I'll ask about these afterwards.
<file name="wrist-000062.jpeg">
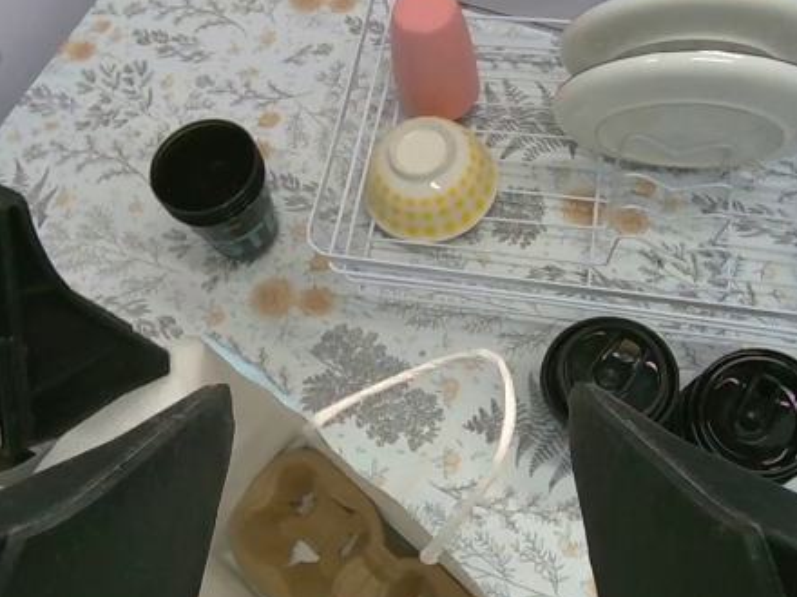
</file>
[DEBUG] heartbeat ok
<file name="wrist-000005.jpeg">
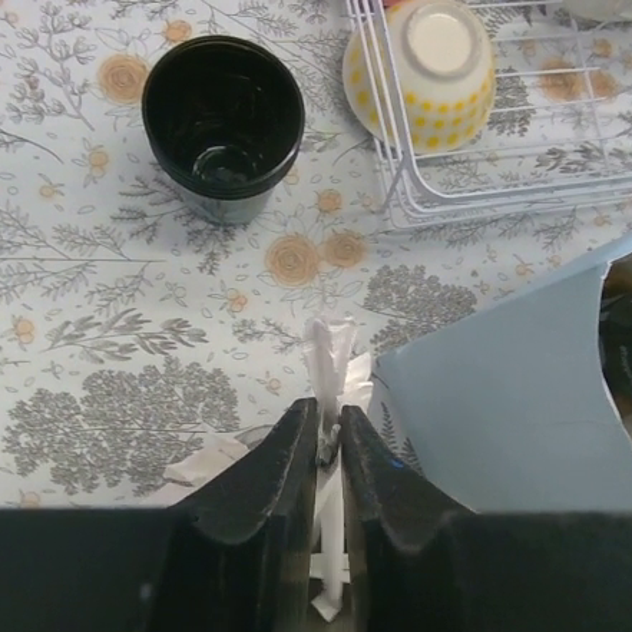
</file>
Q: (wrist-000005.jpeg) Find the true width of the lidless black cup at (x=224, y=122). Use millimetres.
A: 92
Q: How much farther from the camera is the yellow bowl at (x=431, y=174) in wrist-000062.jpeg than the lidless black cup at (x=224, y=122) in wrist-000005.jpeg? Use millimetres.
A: 209
